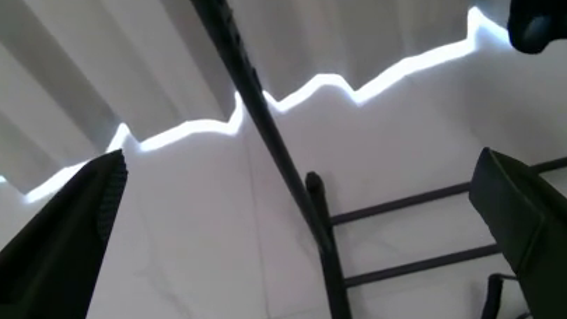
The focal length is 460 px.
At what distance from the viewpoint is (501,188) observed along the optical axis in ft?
0.687

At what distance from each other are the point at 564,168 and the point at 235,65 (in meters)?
0.762

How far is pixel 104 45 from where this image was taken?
974 mm

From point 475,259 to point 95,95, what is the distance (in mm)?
918

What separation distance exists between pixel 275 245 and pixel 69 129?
1.953ft

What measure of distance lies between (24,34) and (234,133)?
0.512 meters

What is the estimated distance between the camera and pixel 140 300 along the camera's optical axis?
3.159 ft

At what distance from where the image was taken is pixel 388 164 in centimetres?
102.0

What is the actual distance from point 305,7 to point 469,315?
2.258 ft

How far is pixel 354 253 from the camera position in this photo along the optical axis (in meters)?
0.926

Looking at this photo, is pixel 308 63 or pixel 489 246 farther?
pixel 308 63

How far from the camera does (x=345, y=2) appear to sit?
96.7 cm

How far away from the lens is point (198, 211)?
1055 millimetres

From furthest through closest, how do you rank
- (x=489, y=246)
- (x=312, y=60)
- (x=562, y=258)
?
1. (x=312, y=60)
2. (x=489, y=246)
3. (x=562, y=258)

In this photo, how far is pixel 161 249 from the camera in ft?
3.351

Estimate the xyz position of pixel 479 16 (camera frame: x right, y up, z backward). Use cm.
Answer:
(45.7, 33.7, -110.5)

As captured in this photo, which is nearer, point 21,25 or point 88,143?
point 21,25

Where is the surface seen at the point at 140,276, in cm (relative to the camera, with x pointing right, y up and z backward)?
(-32.2, -26.2, -99.6)

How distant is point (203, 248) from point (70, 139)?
462 millimetres

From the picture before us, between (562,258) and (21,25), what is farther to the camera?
(21,25)

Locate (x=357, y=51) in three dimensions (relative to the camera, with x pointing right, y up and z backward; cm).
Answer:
(16.4, 24.5, -105.2)

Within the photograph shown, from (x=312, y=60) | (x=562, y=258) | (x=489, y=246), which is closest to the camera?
(x=562, y=258)

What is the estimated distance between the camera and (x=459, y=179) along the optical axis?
0.955 m
